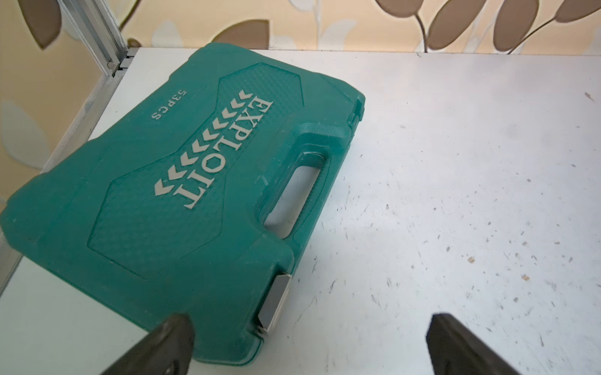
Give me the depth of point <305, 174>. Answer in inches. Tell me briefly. Point <305, 174> lies at roughly 10.1in from the camera.
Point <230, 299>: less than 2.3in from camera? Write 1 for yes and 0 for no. 0
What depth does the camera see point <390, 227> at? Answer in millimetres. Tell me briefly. Measured from the camera, point <390, 227> is 227mm away.
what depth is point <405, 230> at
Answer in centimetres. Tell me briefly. Along the camera's viewing axis, point <405, 230> is 22.6cm out.
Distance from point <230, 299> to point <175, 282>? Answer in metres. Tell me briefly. The vector from point <175, 282> to point <230, 299> has a length of 0.034m.
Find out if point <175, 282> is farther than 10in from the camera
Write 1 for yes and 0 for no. 0
